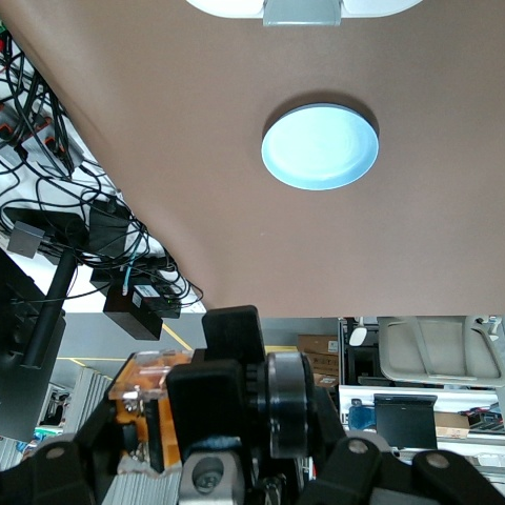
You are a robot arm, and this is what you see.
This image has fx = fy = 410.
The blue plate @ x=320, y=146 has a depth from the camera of 67.6 cm.
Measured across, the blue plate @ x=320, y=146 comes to 18.6 cm.
